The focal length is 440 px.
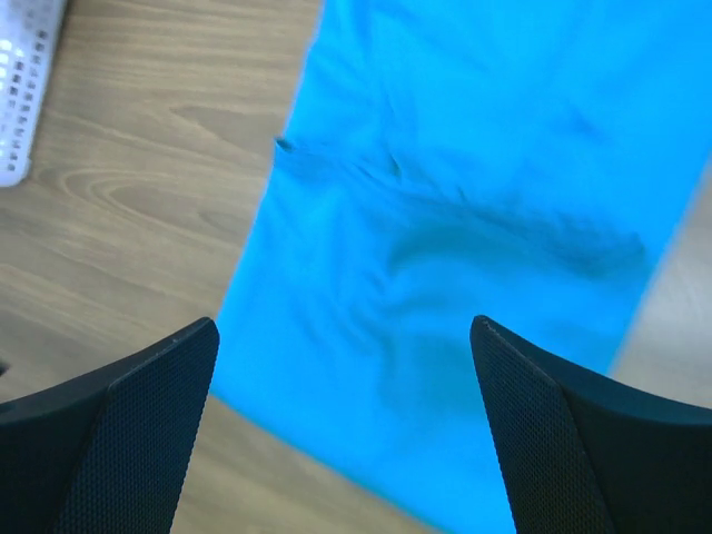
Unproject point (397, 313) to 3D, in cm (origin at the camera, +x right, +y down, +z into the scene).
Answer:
(2.3, 2.6, 25.6)

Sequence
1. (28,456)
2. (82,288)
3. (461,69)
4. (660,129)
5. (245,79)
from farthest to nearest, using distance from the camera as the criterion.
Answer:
(82,288) → (245,79) → (461,69) → (660,129) → (28,456)

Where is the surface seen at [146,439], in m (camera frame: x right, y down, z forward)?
(-0.049, 0.039, 0.100)

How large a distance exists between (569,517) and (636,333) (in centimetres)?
18.6

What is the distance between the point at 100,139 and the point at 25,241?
12.8cm

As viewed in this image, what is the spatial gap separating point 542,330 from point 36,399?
218 mm

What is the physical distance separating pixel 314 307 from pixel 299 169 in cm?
9.1

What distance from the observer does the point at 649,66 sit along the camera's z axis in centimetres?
21.9

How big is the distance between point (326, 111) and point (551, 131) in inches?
5.37

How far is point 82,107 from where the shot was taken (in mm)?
372

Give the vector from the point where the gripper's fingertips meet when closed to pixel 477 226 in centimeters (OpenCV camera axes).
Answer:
(7.2, -4.4, 9.4)

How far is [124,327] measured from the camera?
0.355 metres

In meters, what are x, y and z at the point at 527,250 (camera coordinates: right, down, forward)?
(0.091, -0.010, 0.235)

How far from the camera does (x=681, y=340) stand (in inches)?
8.80

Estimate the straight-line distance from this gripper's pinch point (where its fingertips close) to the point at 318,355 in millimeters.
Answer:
129

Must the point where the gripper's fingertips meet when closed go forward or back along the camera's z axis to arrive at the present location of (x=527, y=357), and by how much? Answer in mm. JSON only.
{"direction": "back", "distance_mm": 47}

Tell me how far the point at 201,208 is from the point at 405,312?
6.99 inches

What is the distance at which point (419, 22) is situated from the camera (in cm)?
25.7

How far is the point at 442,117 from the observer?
255 mm

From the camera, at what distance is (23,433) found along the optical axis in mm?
64

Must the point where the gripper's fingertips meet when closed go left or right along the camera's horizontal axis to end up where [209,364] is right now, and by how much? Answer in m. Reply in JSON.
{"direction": "left", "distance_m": 0.042}

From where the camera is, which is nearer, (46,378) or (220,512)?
(220,512)

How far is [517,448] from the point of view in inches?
4.15

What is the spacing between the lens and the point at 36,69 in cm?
36.8

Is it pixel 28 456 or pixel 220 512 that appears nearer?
pixel 28 456

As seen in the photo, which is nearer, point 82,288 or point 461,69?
point 461,69

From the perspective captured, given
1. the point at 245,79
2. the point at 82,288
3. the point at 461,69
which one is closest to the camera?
the point at 461,69
